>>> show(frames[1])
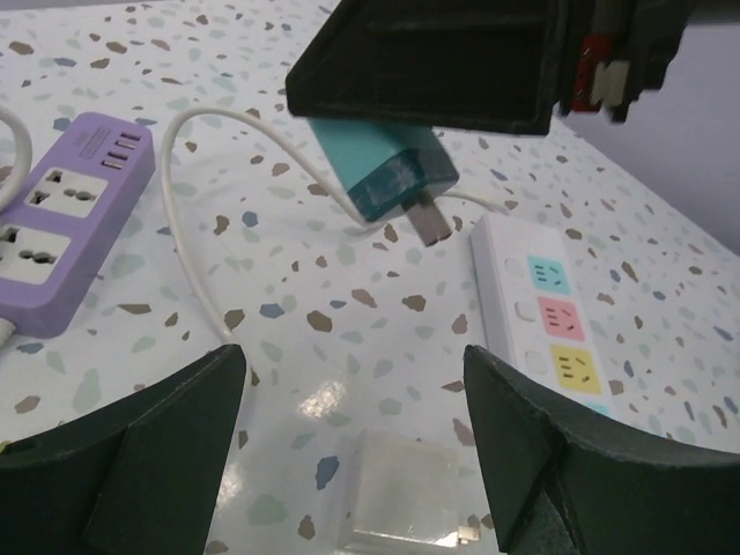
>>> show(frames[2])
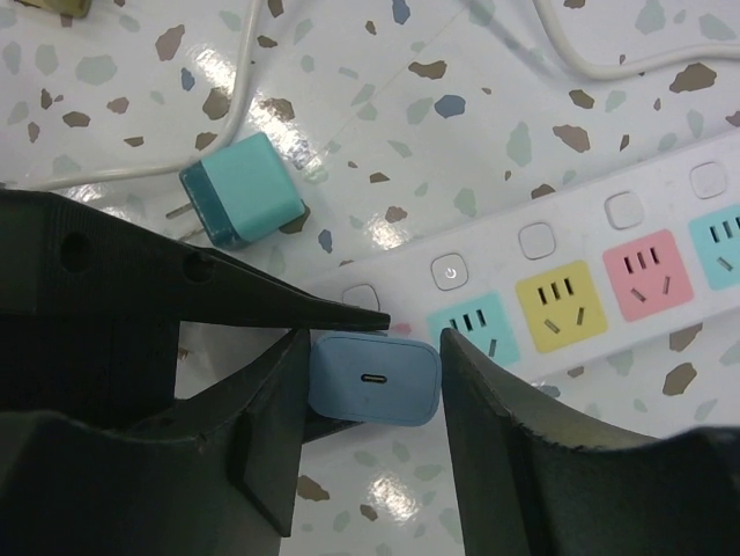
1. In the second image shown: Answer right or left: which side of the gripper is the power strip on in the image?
right
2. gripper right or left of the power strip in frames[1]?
right
